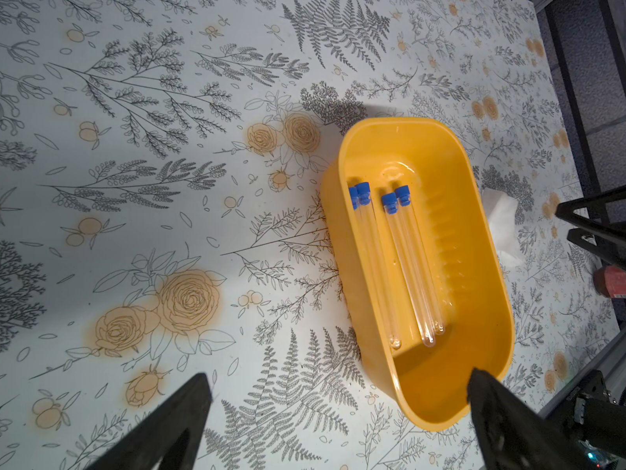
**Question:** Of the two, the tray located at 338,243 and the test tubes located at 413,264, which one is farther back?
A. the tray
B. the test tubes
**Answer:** B. the test tubes

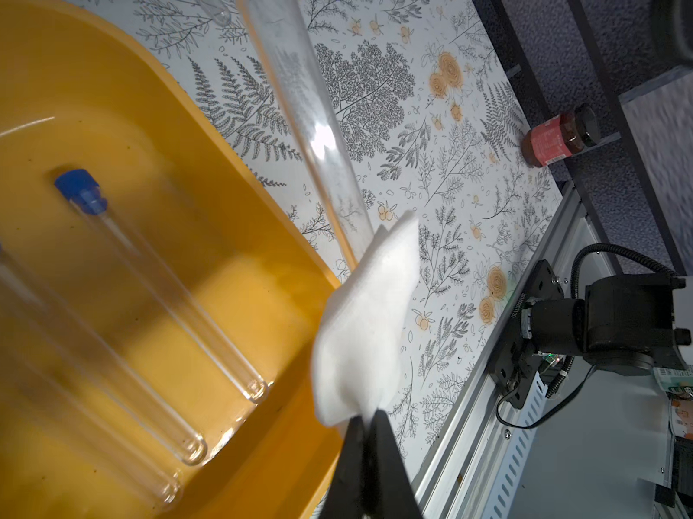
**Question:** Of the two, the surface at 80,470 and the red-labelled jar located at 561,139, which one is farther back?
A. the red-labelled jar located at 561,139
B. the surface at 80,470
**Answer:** A. the red-labelled jar located at 561,139

